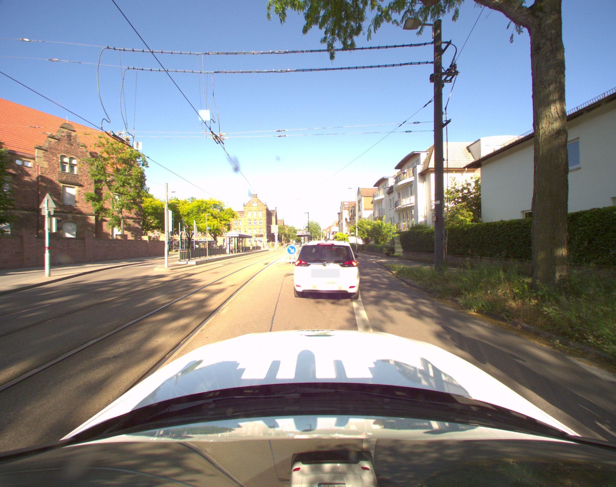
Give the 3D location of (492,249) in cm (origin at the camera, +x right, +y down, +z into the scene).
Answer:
(781, 31, 1002)

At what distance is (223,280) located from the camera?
1003 cm

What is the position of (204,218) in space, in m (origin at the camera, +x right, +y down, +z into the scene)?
(-24.26, -5.22, 51.96)

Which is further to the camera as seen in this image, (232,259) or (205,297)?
(232,259)

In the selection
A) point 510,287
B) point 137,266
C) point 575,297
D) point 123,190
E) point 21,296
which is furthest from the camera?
point 123,190

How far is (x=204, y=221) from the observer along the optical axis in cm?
5180

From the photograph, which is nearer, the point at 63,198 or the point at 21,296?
the point at 21,296

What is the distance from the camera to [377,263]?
17.4 metres

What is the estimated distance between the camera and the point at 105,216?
113ft

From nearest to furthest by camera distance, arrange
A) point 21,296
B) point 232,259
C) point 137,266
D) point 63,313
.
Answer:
point 63,313, point 21,296, point 137,266, point 232,259

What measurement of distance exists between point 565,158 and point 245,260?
21.0 meters

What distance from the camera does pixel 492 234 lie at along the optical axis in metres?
9.87

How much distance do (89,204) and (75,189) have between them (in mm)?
2251

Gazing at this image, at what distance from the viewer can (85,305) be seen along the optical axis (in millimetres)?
6243

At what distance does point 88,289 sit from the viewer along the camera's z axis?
27.9 ft

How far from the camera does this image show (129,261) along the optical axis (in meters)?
22.2

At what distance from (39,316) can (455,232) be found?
15.7 meters

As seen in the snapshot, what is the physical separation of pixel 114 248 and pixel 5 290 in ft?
60.4

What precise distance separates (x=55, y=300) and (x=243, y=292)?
5.47m

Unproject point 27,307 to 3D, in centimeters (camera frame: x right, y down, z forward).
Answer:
(-757, 171, 613)

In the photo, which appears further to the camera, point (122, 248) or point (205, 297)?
point (122, 248)

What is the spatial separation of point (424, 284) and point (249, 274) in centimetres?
801

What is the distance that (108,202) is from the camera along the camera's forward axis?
33232mm
